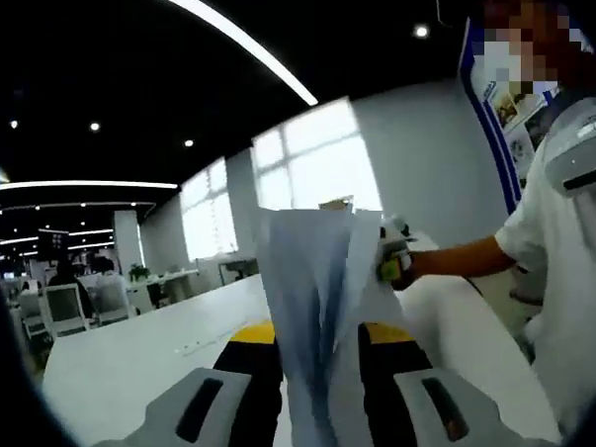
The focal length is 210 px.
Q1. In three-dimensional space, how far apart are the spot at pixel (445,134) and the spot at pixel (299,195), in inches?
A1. Around 83.9 inches

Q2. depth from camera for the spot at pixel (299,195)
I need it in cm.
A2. Around 290.9 centimetres

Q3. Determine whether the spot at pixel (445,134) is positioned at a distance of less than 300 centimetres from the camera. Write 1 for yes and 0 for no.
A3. 1

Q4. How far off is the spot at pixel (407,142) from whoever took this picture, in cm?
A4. Around 215.2 centimetres

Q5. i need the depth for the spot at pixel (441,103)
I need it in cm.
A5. Around 185.9 centimetres

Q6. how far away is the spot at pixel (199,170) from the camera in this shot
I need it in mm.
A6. Around 4019 millimetres

